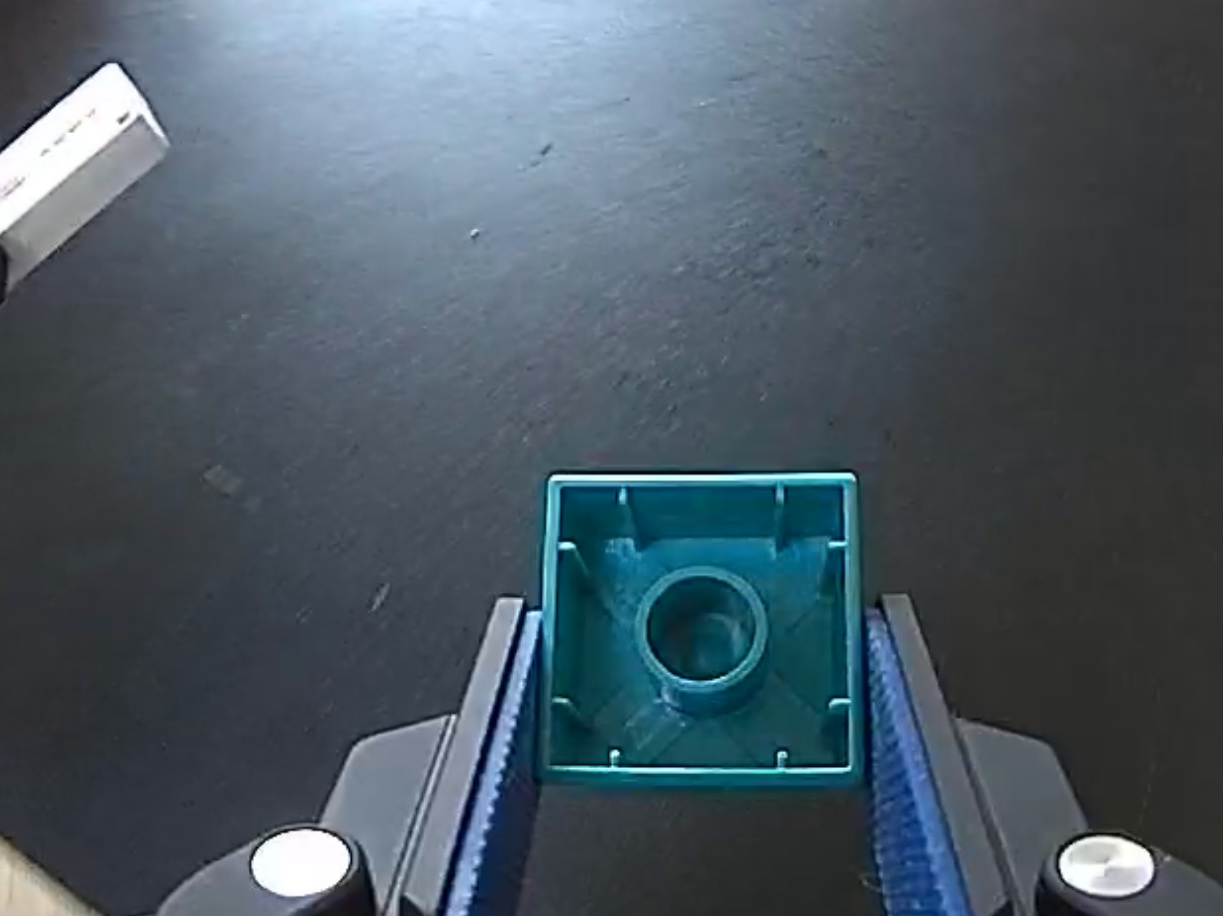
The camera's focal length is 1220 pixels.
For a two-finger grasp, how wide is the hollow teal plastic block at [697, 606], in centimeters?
3.1 cm
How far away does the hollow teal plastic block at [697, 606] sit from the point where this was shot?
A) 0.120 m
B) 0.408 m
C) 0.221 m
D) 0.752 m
A
